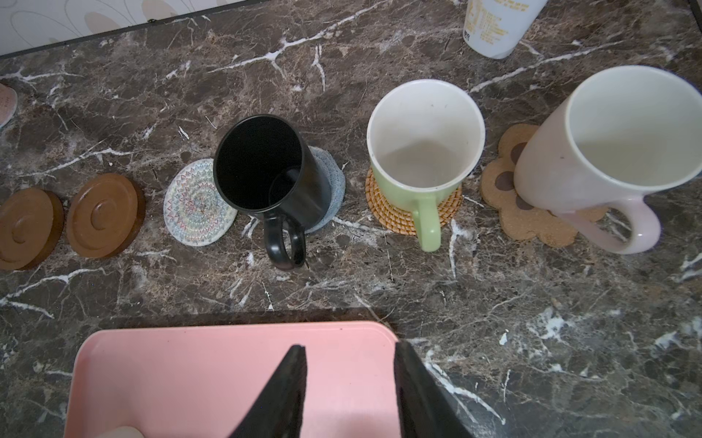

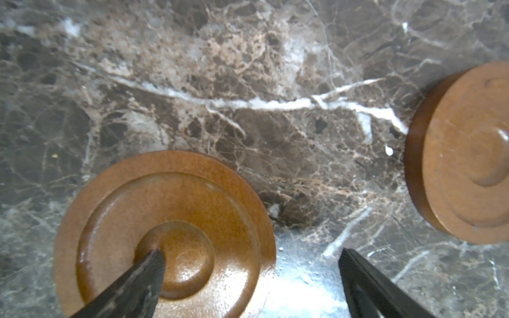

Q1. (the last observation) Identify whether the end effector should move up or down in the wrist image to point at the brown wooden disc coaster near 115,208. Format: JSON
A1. {"value": "up"}

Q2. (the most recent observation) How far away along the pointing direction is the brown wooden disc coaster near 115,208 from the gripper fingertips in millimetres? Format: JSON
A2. {"value_mm": 6}

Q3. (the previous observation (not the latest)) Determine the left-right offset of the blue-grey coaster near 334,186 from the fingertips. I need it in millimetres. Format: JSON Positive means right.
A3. {"right_mm": -20}

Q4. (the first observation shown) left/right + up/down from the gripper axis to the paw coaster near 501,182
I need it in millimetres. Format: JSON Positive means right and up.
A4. {"right_mm": 160, "up_mm": 2}

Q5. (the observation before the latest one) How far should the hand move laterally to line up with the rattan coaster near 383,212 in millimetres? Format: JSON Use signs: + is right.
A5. {"right_mm": 36}

